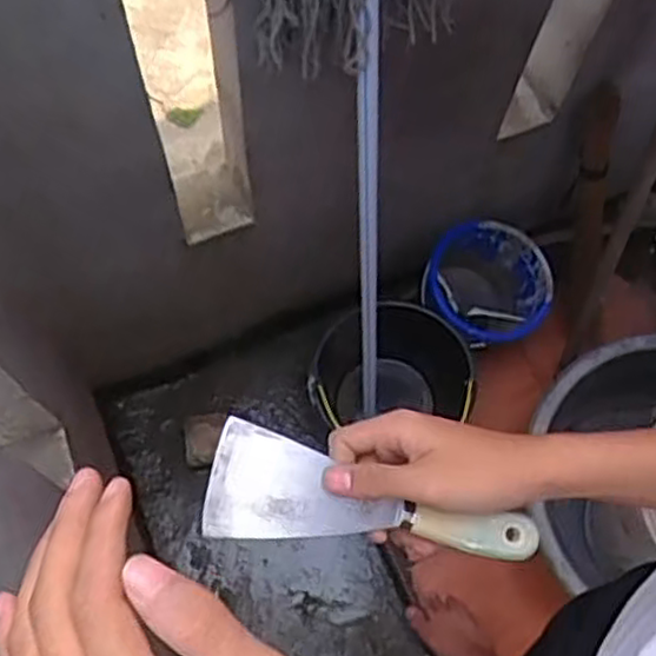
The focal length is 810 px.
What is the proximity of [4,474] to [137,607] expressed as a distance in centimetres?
49.2

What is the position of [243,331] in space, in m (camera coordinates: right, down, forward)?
(-0.166, 0.006, 1.580)

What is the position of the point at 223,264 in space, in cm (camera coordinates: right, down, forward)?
(-17.0, -10.4, 130.7)

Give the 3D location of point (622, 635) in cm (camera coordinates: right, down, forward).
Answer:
(21.9, 22.8, 59.8)

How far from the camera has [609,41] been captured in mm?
1139

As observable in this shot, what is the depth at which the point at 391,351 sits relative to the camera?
5.375 feet

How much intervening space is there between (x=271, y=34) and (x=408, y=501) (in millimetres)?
500

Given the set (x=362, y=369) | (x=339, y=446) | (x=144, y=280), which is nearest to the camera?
(x=339, y=446)

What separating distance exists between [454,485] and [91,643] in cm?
26.5

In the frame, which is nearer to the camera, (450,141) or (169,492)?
(450,141)

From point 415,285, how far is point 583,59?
64.8 cm

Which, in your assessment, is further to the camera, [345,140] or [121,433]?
[121,433]

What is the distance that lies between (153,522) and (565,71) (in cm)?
106.3

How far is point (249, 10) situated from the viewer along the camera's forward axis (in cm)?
76.9

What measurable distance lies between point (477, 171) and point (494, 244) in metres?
0.217

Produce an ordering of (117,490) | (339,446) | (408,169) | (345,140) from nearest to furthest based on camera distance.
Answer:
(117,490)
(339,446)
(345,140)
(408,169)

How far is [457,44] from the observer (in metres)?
1.055

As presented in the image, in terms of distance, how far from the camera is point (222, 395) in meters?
1.650

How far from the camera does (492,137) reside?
131.7 cm

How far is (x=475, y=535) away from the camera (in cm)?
49.6

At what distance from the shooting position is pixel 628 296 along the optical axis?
1637mm

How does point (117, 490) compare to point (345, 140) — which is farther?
point (345, 140)

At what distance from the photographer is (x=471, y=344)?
57.89 inches
